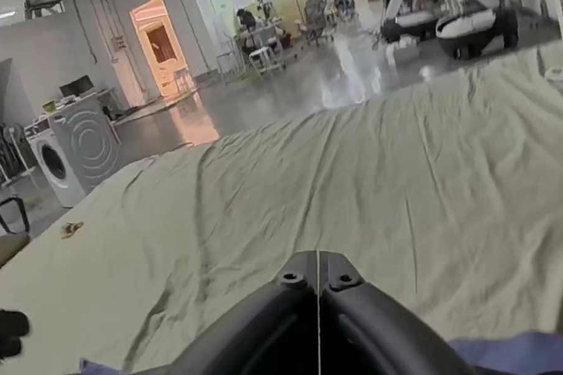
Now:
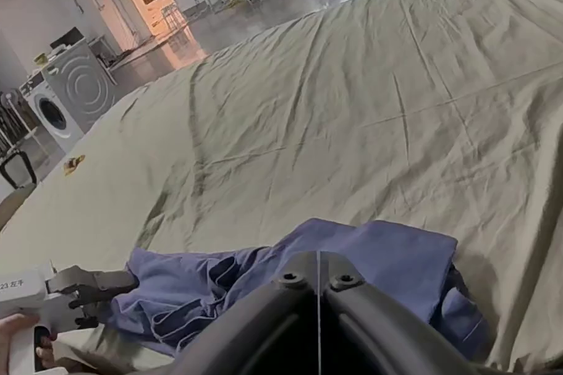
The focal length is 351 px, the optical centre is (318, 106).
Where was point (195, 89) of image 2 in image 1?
[203, 175]
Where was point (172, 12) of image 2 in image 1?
[183, 75]
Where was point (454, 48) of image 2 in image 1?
[467, 174]
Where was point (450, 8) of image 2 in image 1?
[464, 126]
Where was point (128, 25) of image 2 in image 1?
[139, 82]
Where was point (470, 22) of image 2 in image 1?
[484, 144]
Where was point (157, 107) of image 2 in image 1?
[162, 187]
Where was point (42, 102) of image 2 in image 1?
[45, 148]
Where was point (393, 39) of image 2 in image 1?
[406, 156]
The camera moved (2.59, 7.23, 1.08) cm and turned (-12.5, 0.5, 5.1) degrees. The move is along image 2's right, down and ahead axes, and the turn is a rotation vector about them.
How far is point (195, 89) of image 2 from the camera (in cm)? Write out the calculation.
Match in image 1: (203, 175)
Lens distortion: too large to triangulate
Depth ≈ 104.1 cm
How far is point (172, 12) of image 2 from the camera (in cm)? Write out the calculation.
Match in image 1: (183, 75)
Lens distortion: too large to triangulate
Depth ≈ 701.5 cm
